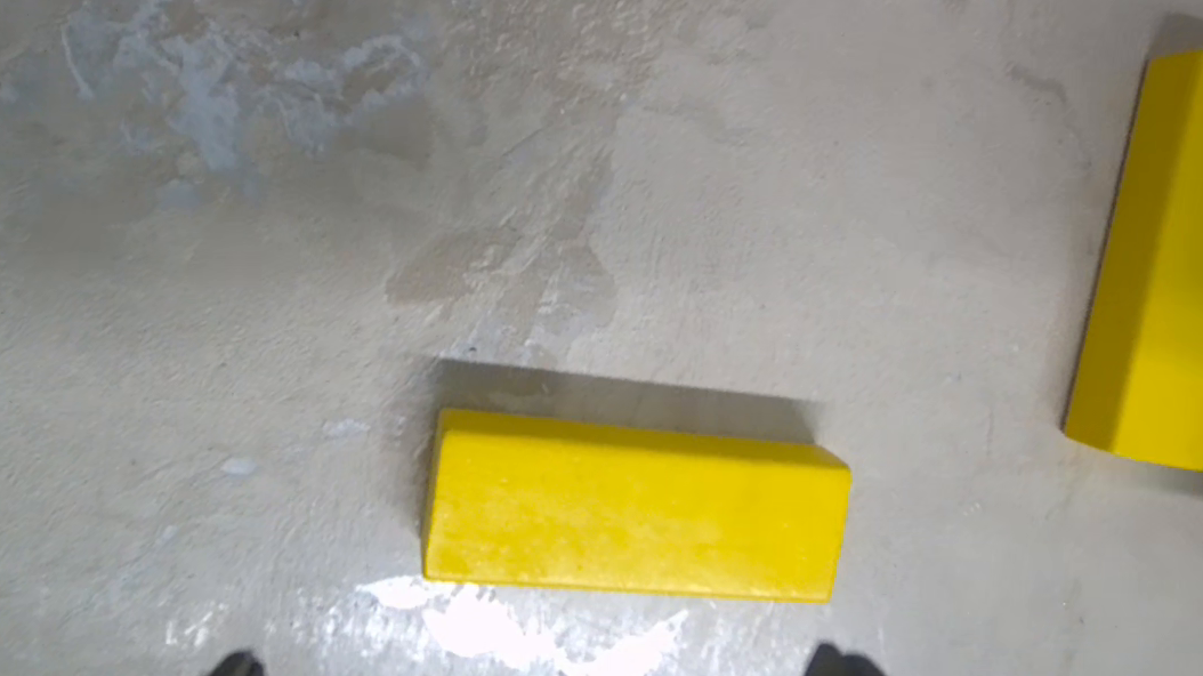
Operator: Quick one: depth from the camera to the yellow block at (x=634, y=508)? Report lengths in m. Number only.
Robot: 0.160
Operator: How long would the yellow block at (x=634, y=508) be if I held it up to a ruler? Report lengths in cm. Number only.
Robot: 9.1
